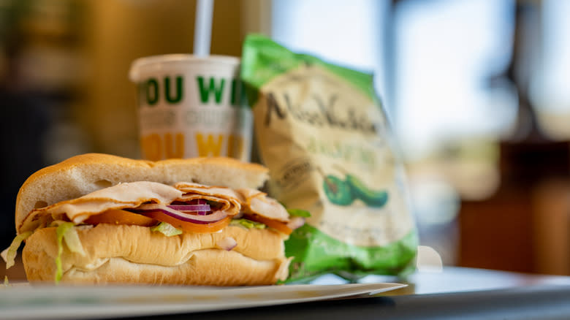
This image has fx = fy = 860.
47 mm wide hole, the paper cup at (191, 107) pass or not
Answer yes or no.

No

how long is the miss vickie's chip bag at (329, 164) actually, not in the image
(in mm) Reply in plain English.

I make the miss vickie's chip bag at (329, 164) about 185 mm.

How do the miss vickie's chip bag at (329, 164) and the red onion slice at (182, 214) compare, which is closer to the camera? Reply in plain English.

the red onion slice

